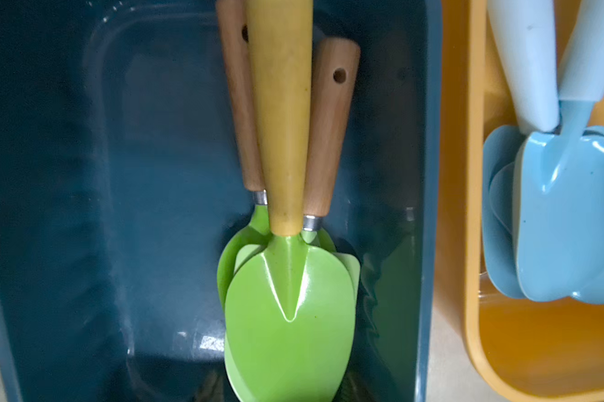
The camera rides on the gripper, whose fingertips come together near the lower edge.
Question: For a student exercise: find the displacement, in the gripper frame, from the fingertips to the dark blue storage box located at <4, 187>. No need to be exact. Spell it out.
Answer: One hundred one millimetres left; forty-eight millimetres up; thirty-nine millimetres forward.

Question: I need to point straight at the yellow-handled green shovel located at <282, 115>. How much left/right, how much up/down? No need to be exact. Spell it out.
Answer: Three millimetres left; sixty-seven millimetres up.

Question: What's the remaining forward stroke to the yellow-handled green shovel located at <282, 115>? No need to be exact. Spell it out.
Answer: Sixty-one millimetres.

